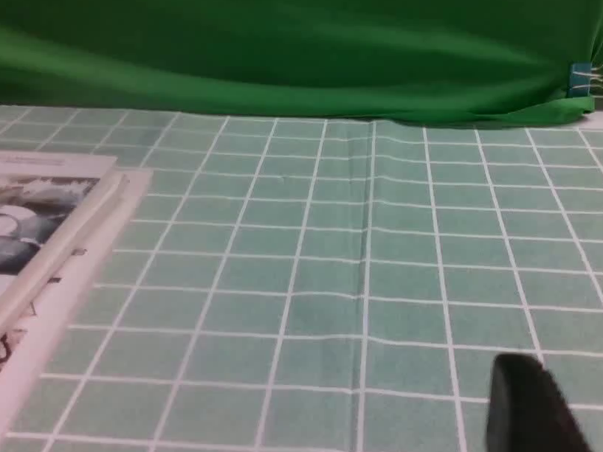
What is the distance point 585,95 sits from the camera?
0.59 m

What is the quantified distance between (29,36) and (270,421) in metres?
0.46

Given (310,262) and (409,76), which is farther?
(409,76)

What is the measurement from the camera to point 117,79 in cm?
61.8

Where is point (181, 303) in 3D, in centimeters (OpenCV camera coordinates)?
(-6.7, 4.4, 38.4)

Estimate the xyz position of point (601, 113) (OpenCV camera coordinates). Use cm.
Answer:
(27.8, -10.5, 60.6)

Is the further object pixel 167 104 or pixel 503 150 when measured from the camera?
pixel 167 104

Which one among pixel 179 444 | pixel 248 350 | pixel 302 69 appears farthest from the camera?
pixel 302 69

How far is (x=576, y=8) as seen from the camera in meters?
0.55

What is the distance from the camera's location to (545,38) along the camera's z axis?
56.9 cm

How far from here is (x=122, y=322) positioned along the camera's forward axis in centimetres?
37.1

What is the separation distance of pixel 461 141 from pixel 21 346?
37.2 centimetres

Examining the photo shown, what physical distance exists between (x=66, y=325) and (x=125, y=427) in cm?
8.2

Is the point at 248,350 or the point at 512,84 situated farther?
the point at 512,84

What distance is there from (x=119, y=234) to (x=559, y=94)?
1.310ft

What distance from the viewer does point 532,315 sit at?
1.216ft

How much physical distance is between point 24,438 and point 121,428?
1.60 inches

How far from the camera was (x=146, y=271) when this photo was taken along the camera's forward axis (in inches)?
16.10

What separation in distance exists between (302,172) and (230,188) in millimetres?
58

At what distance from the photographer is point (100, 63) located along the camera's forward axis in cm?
62.0

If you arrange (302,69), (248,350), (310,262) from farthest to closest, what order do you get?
1. (302,69)
2. (310,262)
3. (248,350)

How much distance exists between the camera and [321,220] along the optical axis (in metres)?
0.46

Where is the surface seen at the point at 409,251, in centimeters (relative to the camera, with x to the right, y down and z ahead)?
(6.9, 1.6, 42.6)
